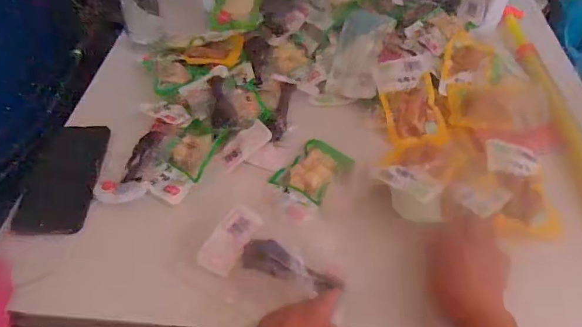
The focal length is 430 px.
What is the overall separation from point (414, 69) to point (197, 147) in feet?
1.107

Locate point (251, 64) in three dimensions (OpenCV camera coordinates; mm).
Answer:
(-62, -157, 673)

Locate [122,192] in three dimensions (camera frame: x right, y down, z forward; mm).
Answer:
(-201, 35, 516)

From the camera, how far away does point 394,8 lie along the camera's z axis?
71.5 centimetres

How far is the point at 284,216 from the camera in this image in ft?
1.629

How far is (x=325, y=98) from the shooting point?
2.105 feet

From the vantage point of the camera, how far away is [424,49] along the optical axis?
672 mm

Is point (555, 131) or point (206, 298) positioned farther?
point (555, 131)

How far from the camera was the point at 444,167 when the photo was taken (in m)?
0.548

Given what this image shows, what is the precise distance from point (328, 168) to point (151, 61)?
34.0 cm

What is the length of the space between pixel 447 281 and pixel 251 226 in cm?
21.3

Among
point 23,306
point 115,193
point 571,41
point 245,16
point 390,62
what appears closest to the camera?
point 23,306

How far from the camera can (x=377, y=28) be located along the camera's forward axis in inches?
27.47

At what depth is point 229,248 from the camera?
466mm

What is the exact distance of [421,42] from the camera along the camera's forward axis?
0.682 m

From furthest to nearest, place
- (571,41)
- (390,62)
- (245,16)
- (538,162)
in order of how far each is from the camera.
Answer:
(571,41)
(245,16)
(390,62)
(538,162)

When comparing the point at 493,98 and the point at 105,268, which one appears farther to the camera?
the point at 493,98

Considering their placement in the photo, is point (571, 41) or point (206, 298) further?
point (571, 41)

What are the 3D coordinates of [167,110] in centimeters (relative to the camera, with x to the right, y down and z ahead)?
(-17.2, -7.4, 60.1)

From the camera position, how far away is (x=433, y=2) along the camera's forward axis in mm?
721

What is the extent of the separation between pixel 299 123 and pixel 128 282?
301mm

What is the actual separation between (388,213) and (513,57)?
0.409 metres

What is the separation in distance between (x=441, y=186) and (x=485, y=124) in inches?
6.33
